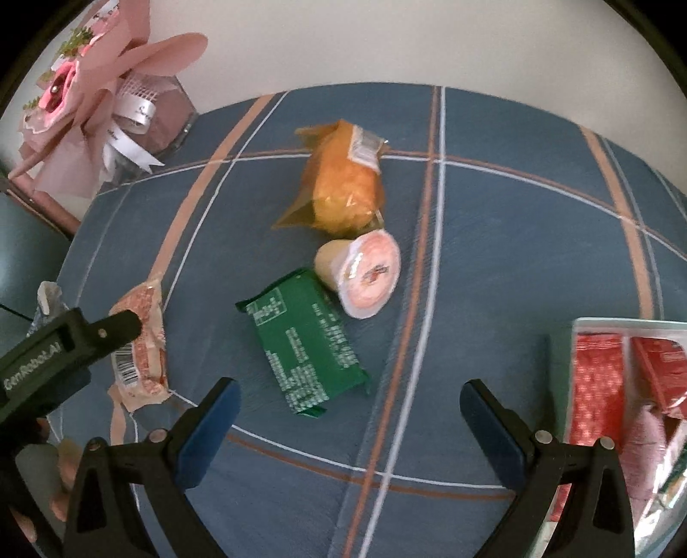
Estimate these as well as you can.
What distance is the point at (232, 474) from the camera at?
The point at (232, 474) sits 0.139 m from the camera.

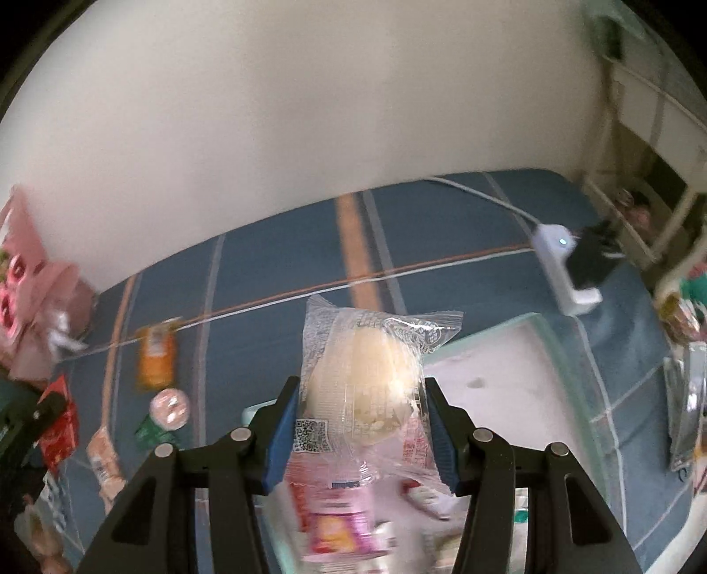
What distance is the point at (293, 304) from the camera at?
The point at (293, 304) sits 0.316 m from the camera.

